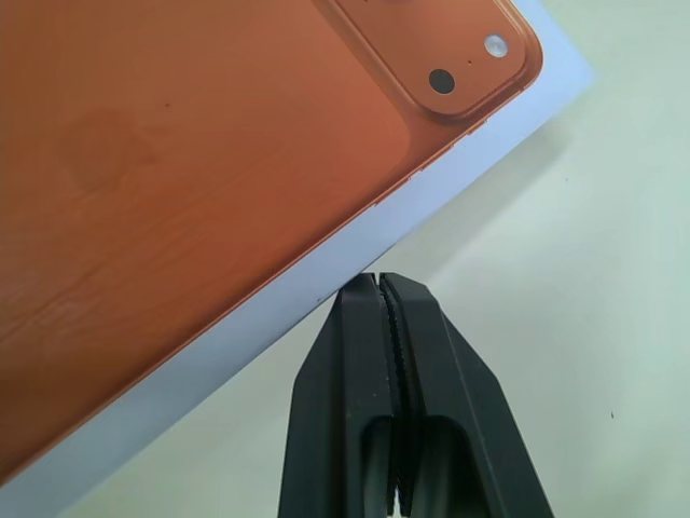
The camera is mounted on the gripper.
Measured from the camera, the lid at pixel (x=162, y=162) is 95 mm away.
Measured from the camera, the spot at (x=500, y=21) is 112 mm away.
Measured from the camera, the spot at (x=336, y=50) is 108 mm away.
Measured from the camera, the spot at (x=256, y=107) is 101 mm away.
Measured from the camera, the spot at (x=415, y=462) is 62 mm away.
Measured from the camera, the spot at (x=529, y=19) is 113 mm away.
